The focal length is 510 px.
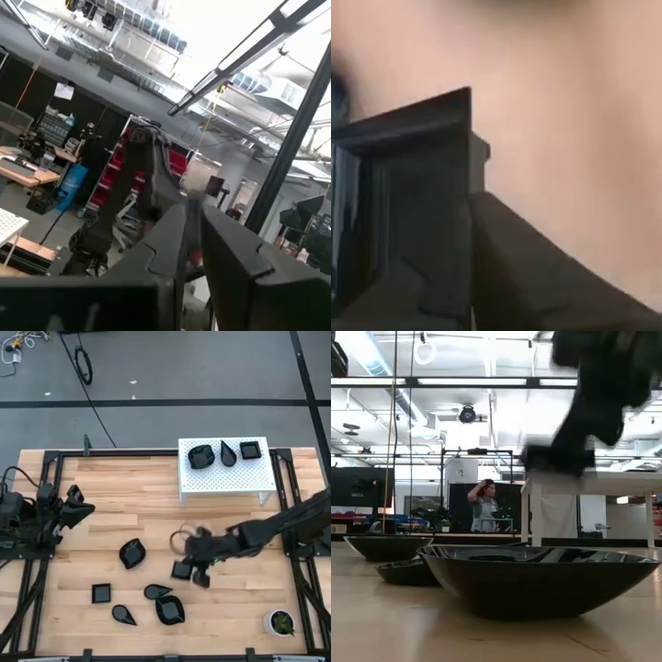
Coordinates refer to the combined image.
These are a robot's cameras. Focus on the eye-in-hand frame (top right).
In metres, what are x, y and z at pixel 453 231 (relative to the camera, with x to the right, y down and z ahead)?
(-0.007, 0.011, 0.084)

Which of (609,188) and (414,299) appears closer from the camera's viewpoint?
(414,299)

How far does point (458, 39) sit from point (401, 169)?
0.135 m

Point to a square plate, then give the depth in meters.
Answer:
(392, 203), 0.135 meters

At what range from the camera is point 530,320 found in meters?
0.066

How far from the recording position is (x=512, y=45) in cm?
25.0

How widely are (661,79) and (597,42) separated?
0.033 metres

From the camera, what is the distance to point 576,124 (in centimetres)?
23.6

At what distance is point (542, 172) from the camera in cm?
23.1

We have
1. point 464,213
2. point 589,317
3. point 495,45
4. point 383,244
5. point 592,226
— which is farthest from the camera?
point 495,45

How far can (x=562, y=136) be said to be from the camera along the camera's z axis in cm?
23.5

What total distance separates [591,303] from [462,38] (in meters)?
0.208

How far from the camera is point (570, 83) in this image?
24.2 cm

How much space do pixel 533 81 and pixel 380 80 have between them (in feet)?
0.251

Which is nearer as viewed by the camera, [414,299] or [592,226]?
[414,299]

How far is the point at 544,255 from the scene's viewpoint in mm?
79

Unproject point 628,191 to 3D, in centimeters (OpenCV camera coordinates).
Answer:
(5.4, 1.0, 22.6)

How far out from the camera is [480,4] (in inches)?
10.20
